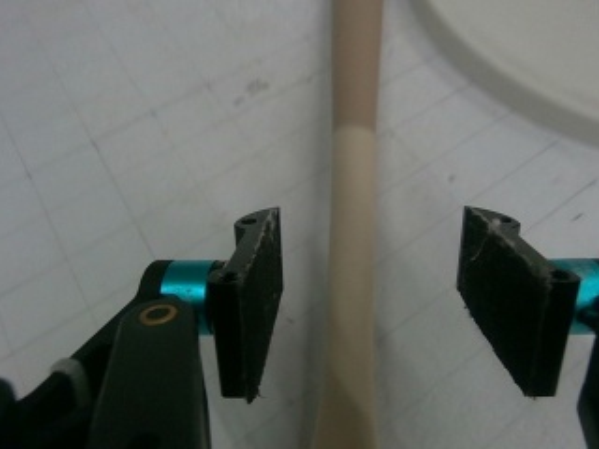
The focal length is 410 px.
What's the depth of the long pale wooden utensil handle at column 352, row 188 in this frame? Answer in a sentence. From the viewpoint of this photo, the long pale wooden utensil handle at column 352, row 188 is 13.7 centimeters away.
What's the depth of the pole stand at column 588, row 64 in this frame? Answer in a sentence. From the viewpoint of this photo, the pole stand at column 588, row 64 is 14.6 centimeters away.
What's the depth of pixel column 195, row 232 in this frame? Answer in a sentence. From the viewpoint of this photo, pixel column 195, row 232 is 14.0 centimeters away.
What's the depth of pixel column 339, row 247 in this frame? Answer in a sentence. From the viewpoint of this photo, pixel column 339, row 247 is 12.9 centimeters away.
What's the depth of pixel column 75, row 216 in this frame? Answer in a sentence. From the viewpoint of this photo, pixel column 75, row 216 is 14.6 centimeters away.
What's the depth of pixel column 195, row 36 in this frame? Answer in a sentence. From the viewpoint of this photo, pixel column 195, row 36 is 17.8 centimeters away.
